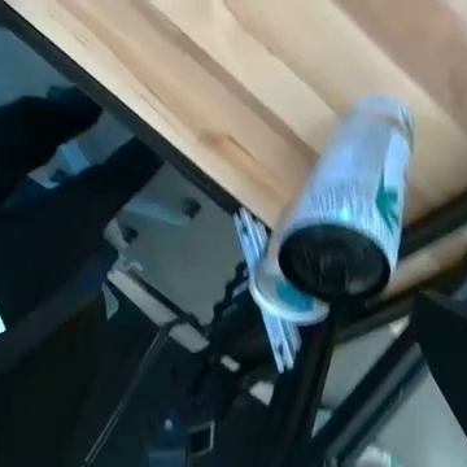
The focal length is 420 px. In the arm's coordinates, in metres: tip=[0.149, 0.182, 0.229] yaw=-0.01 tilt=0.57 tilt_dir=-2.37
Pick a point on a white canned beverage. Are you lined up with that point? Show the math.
White canned beverage: at (332, 251)
Going straight down, the gripper lands at: (401, 31)
Error right in the picture ≈ 0.004 m
Error up in the picture ≈ -0.055 m
Picture right, in the arm's axes = (cos(yaw), sin(yaw)) = (cos(-0.01), sin(-0.01)) = (1.000, -0.010)
Picture up, in the arm's axes = (-sin(yaw), cos(yaw)) = (0.010, 1.000)
Move = error right · picture right + error up · picture up = 0.004 · (1.000, -0.010) + (-0.055) · (0.010, 1.000) = (0.003, -0.055) m
Target = tip + move = (0.149, 0.182) + (0.003, -0.055) = (0.152, 0.127) m
Distance to move = √(0.003² + (-0.055)²) = 0.055 m
Lined up (within 0.02 m)? 0.055 ≥ 0.02, so no
